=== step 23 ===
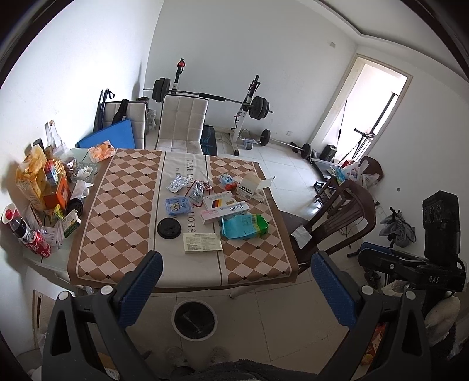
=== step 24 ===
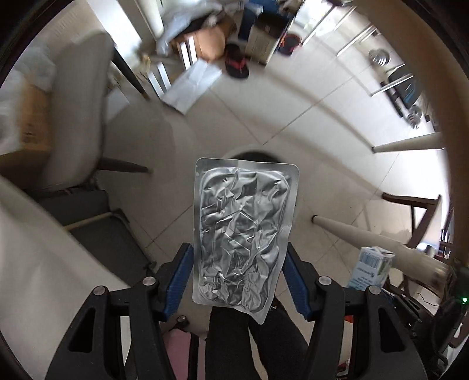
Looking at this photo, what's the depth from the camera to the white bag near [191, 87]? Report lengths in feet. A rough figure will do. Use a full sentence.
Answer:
Relative to the camera, the white bag near [191, 87] sits at a depth of 2 feet.
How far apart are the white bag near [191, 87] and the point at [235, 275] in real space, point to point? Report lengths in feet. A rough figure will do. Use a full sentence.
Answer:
The distance from the white bag near [191, 87] to the point at [235, 275] is 2 feet.
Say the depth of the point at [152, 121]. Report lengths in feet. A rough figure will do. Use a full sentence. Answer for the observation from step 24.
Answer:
The point at [152, 121] has a depth from the camera of 2 feet.
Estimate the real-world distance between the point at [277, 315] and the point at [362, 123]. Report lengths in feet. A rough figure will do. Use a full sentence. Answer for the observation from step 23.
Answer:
The direct distance between the point at [277, 315] and the point at [362, 123] works out to 11 feet.
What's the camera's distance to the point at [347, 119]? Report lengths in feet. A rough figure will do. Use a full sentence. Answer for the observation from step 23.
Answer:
Relative to the camera, the point at [347, 119] sits at a depth of 8 feet.
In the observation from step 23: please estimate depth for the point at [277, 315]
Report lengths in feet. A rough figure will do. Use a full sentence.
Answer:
Looking through the camera, the point at [277, 315] is about 4 feet away.
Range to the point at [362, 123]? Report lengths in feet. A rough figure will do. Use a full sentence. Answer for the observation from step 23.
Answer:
The depth of the point at [362, 123] is 8 feet.
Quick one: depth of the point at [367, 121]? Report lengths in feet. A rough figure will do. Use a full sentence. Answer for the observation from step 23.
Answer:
Relative to the camera, the point at [367, 121] sits at a depth of 8 feet.
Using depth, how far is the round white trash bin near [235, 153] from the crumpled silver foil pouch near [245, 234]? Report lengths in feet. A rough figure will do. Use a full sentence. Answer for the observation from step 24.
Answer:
The 3D distance between the round white trash bin near [235, 153] and the crumpled silver foil pouch near [245, 234] comes to 1 foot.
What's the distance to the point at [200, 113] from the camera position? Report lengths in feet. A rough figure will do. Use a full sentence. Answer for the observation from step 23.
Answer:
The point at [200, 113] appears at a camera distance of 4 feet.
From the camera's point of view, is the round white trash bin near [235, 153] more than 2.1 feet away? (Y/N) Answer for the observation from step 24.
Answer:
N
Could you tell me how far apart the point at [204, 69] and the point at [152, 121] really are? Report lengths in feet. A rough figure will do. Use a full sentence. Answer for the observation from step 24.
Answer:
The distance from the point at [204, 69] to the point at [152, 121] is 1 foot.
